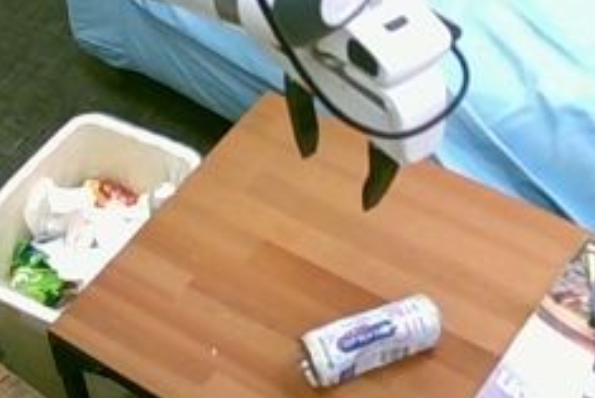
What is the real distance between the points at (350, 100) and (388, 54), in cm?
9.7
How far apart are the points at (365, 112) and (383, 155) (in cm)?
5.3
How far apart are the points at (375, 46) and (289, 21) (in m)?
0.11
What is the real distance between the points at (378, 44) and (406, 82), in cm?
3.7
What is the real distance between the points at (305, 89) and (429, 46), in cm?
17.3
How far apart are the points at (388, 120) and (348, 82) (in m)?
0.05
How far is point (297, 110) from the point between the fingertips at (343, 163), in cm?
6.3
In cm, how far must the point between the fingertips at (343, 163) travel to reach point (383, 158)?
7.7
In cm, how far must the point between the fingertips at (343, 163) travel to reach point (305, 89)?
7.8
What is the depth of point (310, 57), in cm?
81.1
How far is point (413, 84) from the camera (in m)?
0.72
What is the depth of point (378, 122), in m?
0.78
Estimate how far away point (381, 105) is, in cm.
76.1
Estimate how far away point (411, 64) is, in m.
0.72
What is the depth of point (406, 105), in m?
0.73
